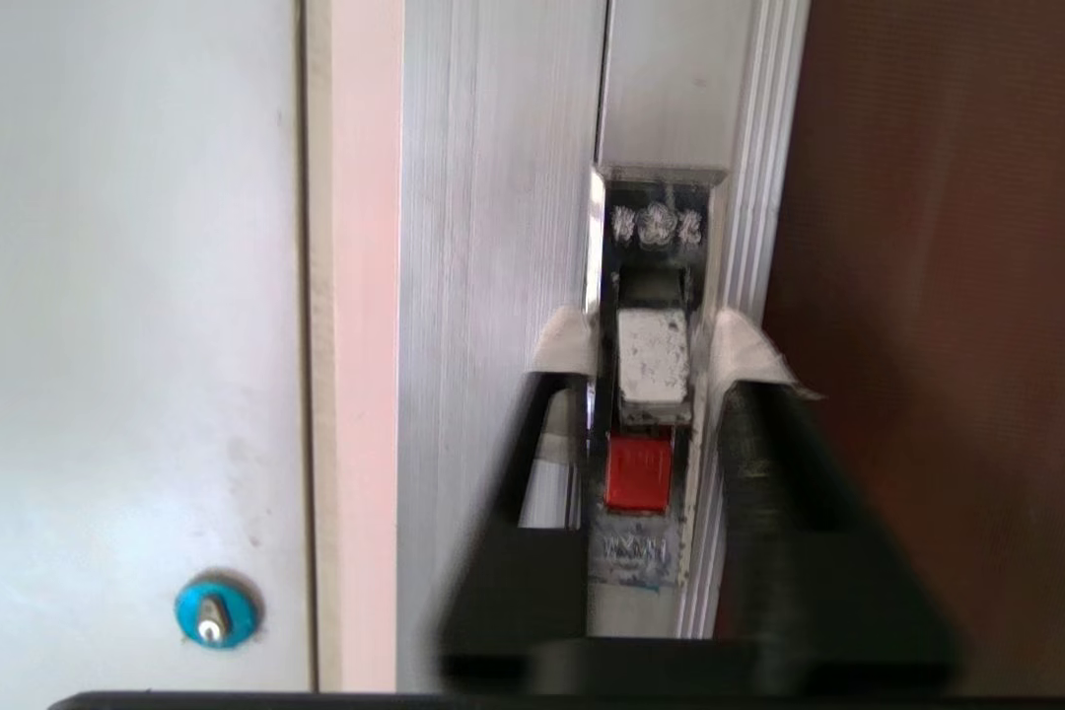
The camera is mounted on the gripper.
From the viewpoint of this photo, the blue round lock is 24 cm away.
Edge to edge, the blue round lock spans 3 cm.
